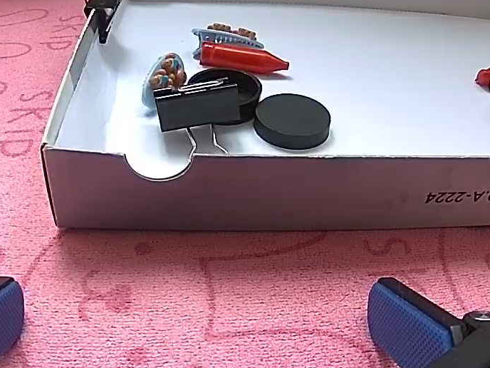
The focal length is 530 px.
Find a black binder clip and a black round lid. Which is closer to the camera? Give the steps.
Black binder clip: pixel (101, 2), depth ~ 26.7 cm
Black round lid: pixel (291, 121), depth ~ 22.6 cm
Comparison: 22.6 < 26.7
Closer to the camera: black round lid
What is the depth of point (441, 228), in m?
0.18
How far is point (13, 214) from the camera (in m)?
0.19
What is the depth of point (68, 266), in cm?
17.2
